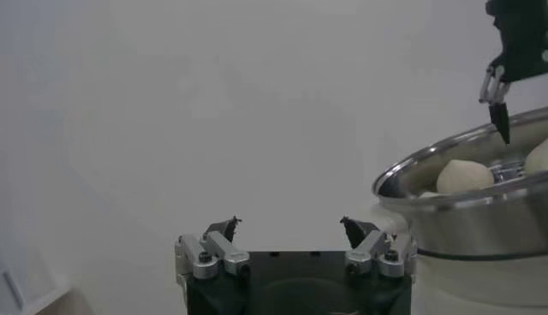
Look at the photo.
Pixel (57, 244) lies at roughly 67.3 cm from the camera.
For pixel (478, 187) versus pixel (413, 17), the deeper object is pixel (413, 17).
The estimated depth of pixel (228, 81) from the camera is 63.7 cm.
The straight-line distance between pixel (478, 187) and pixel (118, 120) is 70.7 cm.
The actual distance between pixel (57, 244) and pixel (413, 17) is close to 98.8 cm.
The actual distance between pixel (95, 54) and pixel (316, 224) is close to 64.2 cm.
